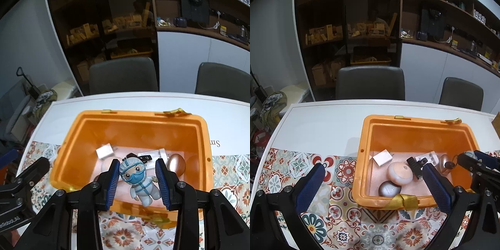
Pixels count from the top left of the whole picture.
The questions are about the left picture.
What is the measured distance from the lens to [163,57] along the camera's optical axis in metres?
0.74

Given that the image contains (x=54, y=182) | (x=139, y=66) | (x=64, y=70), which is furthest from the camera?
(x=64, y=70)

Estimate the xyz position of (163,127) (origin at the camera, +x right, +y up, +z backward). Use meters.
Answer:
(0.081, -0.004, -0.242)

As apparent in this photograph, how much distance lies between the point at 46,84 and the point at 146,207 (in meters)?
2.16

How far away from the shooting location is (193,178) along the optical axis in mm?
180

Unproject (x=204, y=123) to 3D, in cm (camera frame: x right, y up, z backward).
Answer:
(15.6, 0.5, -19.5)

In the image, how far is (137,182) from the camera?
96mm

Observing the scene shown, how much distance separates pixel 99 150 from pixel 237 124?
1.728 ft

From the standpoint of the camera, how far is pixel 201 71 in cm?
41.4

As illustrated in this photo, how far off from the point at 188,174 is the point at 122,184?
0.17 meters

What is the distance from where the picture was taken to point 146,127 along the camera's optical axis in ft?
0.84

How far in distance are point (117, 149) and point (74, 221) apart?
0.880 ft

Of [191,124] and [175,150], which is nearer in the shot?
[191,124]

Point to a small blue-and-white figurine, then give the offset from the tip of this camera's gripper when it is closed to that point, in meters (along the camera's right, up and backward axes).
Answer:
(138, 181), offset (-0.003, -0.004, 0.030)

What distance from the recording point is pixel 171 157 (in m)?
0.27

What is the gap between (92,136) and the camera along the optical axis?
0.33m

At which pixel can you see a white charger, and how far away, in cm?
(105, 151), 33.5 cm

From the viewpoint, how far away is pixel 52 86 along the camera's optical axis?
1.63 meters

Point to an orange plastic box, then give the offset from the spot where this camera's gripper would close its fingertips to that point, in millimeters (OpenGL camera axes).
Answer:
[204, 138], offset (128, 22, -51)

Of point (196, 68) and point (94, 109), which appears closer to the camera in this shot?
point (94, 109)
